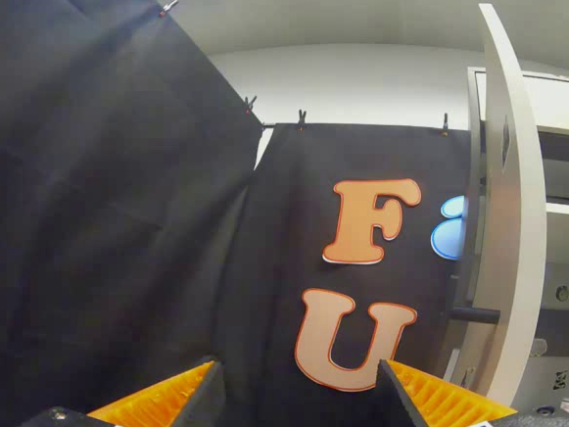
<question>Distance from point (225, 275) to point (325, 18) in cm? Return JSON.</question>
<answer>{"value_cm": 183.9}</answer>
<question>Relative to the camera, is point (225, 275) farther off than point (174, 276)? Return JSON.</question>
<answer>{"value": true}</answer>
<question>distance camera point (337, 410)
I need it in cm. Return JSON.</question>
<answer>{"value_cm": 72.6}</answer>
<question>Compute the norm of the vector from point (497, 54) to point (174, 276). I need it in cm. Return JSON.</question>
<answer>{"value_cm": 78.7}</answer>
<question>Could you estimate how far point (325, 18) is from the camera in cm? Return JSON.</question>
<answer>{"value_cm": 163.5}</answer>
